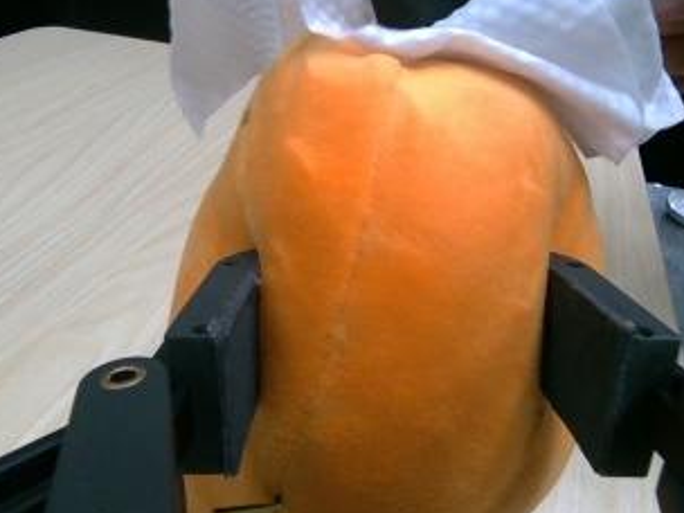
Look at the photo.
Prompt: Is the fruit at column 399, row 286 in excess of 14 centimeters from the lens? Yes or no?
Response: no

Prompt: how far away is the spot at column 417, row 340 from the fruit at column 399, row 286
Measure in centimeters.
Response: 0.9 centimeters

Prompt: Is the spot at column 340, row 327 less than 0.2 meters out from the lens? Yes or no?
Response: yes

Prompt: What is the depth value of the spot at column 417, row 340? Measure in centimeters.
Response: 7.3 centimeters

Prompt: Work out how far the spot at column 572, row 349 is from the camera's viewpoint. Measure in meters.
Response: 0.078 meters

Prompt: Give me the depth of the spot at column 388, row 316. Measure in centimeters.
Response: 7.4 centimeters

